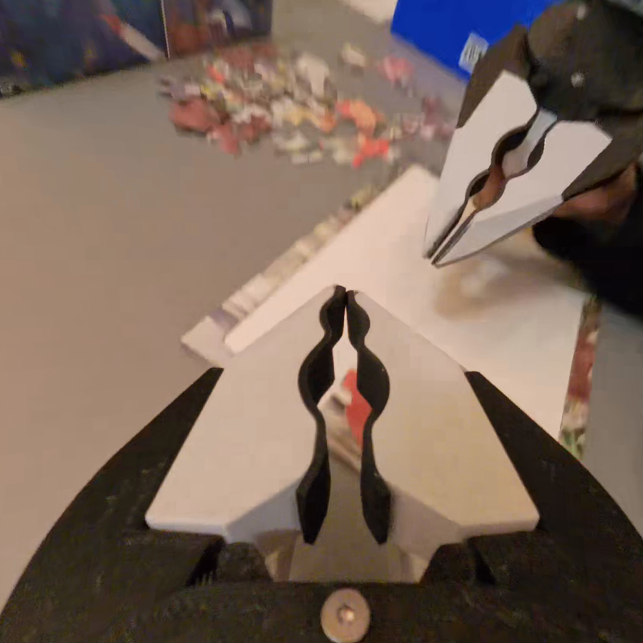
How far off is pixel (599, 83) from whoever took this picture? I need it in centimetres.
Maybe 19.4 centimetres.
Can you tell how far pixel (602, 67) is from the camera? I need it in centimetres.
I'd estimate 19.7 centimetres.
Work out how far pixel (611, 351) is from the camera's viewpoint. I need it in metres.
The depth is 0.300 metres.
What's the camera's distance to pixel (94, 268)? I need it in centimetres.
The camera is 22.2 centimetres from pixel (94, 268).
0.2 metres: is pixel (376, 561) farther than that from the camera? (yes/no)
no
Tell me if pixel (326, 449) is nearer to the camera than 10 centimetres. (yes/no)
yes
